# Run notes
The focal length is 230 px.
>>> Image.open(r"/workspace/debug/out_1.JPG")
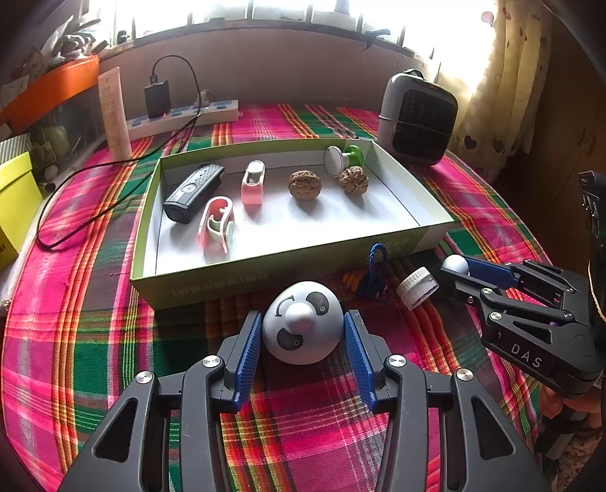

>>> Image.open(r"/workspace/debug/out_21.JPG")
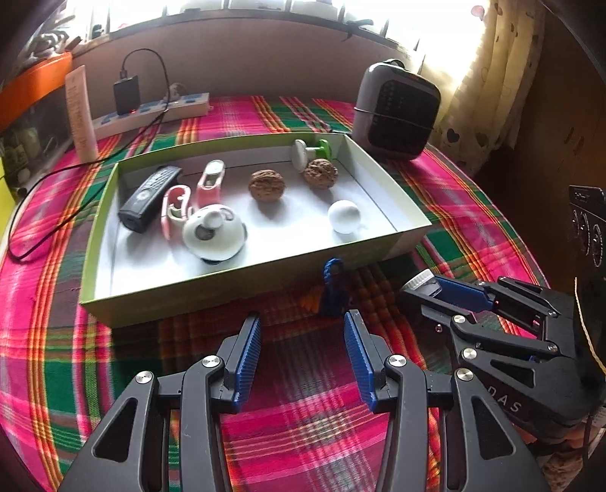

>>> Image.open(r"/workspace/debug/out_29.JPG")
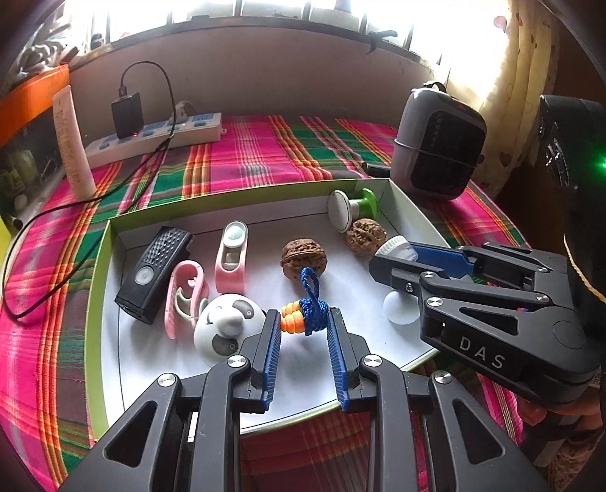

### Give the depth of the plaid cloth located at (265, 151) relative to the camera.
27.8 centimetres

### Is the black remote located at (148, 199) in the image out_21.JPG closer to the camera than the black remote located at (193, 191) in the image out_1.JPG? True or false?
true

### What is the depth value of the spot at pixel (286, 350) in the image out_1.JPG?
10.8 centimetres

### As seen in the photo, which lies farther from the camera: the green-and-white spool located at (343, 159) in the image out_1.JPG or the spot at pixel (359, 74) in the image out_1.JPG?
the spot at pixel (359, 74) in the image out_1.JPG

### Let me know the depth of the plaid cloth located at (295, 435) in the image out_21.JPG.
9.6 centimetres

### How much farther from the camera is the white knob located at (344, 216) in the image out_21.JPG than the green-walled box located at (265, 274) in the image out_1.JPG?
3.5 centimetres

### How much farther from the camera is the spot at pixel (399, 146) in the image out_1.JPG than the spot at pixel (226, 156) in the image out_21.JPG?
7.5 centimetres

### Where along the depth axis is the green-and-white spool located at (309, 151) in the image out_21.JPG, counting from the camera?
20.8 centimetres

